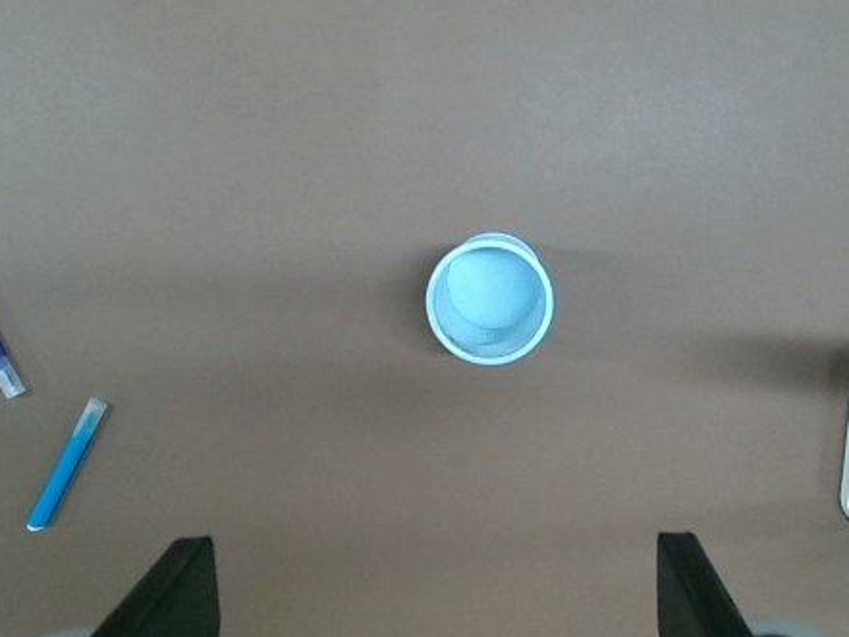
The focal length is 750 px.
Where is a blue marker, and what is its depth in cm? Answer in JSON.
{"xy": [68, 464], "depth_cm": 64.2}
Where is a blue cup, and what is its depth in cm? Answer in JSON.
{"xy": [487, 300], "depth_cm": 61.2}
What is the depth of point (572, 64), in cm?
59.6
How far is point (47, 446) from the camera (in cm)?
65.4
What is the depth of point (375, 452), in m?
0.643
